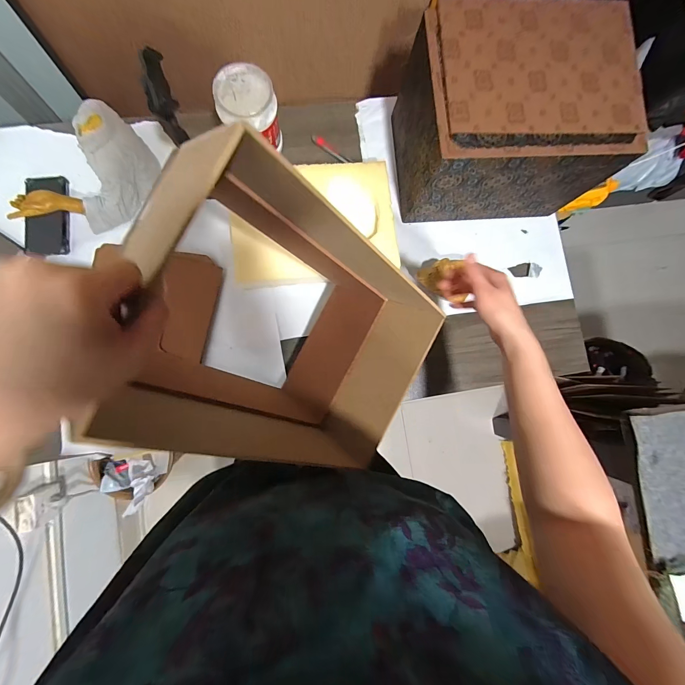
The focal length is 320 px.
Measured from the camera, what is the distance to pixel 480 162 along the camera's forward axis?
52.1 centimetres

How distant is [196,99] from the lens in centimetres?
79.2

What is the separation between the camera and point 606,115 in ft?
1.725

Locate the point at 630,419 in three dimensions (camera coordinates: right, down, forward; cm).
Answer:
(64.9, 17.3, 72.8)

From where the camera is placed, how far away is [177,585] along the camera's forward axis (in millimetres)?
194

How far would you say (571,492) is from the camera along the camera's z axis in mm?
336

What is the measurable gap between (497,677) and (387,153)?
2.734 feet

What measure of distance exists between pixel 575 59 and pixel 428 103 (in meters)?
0.262

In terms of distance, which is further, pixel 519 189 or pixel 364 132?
pixel 364 132

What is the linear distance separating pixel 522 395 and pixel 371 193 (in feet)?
1.639

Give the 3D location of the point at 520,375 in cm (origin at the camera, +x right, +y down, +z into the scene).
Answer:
(21.8, 3.9, 39.3)

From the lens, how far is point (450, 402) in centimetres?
133.2

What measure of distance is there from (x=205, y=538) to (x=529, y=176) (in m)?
0.700

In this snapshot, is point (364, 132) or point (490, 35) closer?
point (490, 35)

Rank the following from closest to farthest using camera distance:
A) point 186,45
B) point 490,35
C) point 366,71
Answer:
1. point 490,35
2. point 186,45
3. point 366,71

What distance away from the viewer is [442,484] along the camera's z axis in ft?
4.467

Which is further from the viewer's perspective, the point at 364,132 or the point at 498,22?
the point at 364,132

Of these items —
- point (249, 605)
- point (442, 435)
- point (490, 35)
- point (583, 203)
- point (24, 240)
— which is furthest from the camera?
point (442, 435)

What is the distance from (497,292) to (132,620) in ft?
1.480

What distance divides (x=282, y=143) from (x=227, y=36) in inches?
11.50

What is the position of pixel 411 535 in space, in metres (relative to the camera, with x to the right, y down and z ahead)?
(0.050, 0.137, 0.230)

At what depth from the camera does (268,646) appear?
0.163 metres

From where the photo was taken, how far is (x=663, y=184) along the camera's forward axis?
1239mm
